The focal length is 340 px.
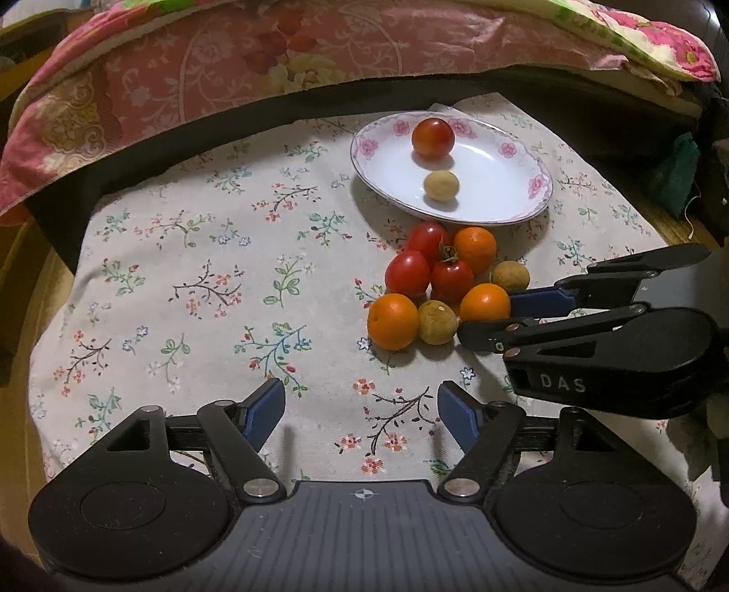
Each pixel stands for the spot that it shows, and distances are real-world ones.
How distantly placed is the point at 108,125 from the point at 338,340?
0.33m

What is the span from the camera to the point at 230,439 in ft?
0.26

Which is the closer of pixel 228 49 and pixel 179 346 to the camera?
pixel 179 346

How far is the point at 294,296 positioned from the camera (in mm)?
224

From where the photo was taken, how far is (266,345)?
0.20 m

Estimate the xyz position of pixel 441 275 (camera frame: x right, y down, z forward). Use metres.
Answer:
(0.049, -0.021, 0.211)

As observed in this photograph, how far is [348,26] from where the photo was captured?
0.903 feet

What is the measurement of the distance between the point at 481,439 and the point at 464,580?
0.04 meters

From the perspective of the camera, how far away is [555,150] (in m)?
0.35

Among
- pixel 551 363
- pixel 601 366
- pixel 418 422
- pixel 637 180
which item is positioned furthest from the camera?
pixel 637 180

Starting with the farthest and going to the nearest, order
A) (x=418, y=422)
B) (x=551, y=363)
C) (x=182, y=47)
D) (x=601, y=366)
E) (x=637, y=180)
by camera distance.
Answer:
(x=637, y=180)
(x=182, y=47)
(x=418, y=422)
(x=551, y=363)
(x=601, y=366)

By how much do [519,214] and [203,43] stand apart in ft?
1.13

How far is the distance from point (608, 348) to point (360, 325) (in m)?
0.15

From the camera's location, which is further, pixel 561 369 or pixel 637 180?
pixel 637 180

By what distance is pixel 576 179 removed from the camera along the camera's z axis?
1.035 ft

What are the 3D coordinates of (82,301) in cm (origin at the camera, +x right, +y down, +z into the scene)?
(-23.6, -0.6, 21.4)

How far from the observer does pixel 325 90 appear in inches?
12.64

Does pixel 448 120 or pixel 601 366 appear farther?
pixel 448 120

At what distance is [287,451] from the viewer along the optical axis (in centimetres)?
16.7

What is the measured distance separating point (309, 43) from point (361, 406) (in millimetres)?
348

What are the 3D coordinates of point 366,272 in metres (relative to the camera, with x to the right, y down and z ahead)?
(0.002, -0.025, 0.237)

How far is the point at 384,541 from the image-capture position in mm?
47

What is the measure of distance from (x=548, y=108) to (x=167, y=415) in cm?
65.5
